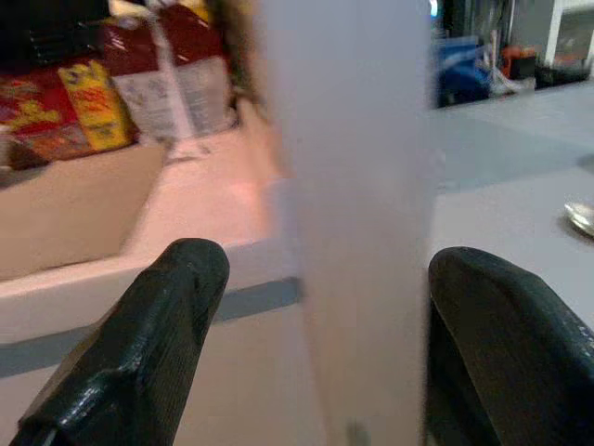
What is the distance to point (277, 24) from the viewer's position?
167 millimetres

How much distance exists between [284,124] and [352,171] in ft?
0.152

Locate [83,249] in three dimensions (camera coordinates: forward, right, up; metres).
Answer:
(0.226, -0.130, -0.016)

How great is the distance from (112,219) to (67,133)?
0.261 metres

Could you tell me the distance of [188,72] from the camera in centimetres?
43.8

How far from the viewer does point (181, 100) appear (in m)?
0.449

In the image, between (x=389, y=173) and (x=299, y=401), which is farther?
(x=299, y=401)

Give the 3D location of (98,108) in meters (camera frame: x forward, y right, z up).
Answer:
(0.449, -0.241, 0.136)

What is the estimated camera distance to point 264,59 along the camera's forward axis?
0.177 meters

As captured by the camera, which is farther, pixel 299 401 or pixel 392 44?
pixel 299 401

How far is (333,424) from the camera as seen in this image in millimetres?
304

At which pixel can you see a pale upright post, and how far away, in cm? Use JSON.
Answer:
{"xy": [348, 186], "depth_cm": 21.2}

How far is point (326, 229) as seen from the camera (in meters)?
0.221

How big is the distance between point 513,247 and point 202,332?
0.985 feet

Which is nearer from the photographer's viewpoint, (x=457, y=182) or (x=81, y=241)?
(x=81, y=241)

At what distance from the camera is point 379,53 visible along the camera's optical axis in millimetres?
181

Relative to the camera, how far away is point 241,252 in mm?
210

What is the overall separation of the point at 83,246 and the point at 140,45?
0.287 meters
